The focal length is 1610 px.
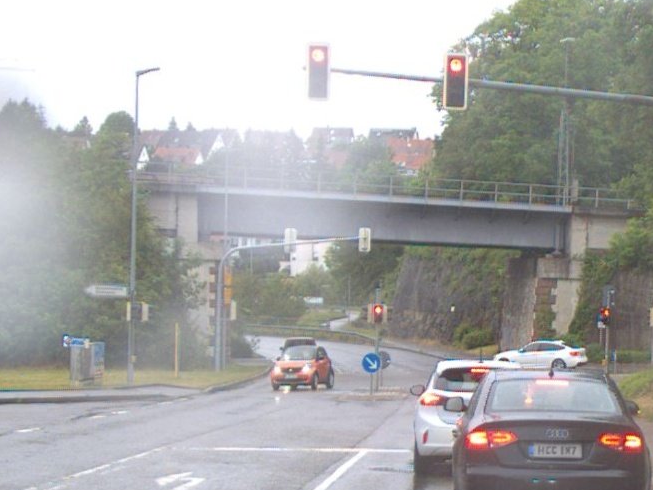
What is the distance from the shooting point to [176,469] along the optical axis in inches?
775

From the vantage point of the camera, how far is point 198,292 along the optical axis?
76573 mm

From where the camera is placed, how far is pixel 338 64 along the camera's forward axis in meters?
29.5

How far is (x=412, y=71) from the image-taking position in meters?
29.4

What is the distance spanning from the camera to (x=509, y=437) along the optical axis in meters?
13.6
